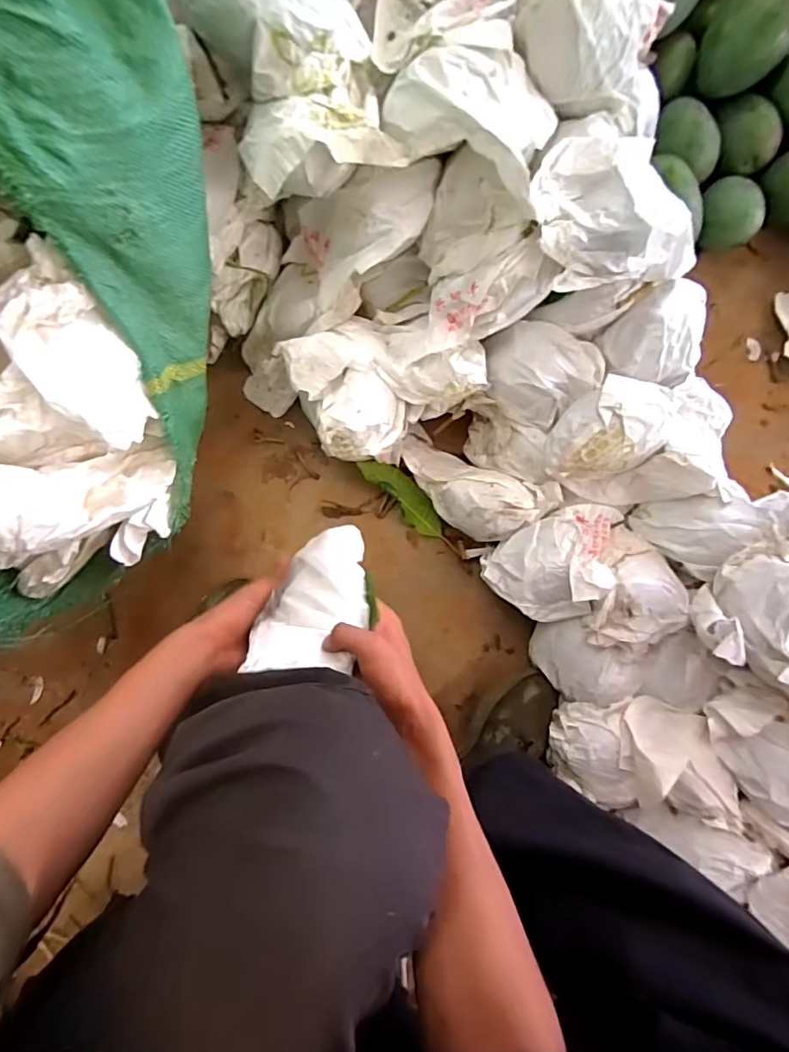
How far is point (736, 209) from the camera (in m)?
0.737
